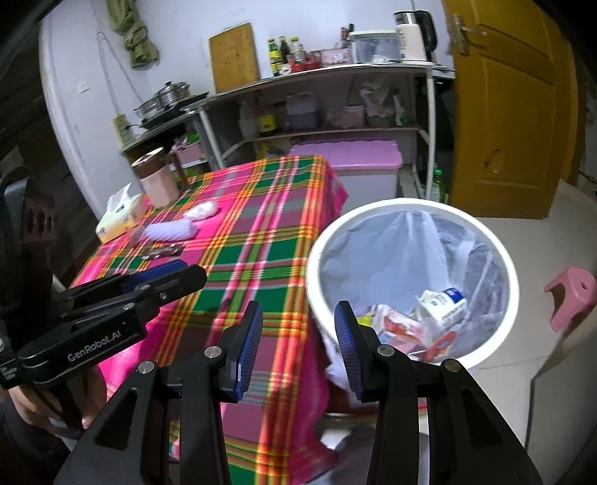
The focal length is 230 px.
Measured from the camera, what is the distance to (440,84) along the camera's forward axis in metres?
0.77

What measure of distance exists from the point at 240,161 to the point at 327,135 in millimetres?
529

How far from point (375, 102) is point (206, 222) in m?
1.01

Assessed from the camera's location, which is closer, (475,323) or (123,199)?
(475,323)

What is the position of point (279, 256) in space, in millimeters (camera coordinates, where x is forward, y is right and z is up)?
(279, -21, -7)

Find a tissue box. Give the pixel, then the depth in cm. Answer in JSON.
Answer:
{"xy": [118, 220], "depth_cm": 42.7}

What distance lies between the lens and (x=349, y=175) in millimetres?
893

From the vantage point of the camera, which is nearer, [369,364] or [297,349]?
[369,364]

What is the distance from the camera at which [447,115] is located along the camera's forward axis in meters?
0.81

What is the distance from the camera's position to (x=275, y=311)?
222 millimetres

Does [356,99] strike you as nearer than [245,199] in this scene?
No

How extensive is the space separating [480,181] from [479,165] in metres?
0.09

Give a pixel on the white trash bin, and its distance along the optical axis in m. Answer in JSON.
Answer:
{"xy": [410, 209], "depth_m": 0.297}

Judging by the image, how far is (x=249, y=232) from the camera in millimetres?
331

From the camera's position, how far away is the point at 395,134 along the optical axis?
109.5cm

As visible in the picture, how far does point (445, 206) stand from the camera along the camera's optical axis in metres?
0.27

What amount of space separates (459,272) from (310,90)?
4.059 ft

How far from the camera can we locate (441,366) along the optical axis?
0.07 meters

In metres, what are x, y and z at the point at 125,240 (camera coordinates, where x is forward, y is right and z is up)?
(0.427, -0.401, 0.025)
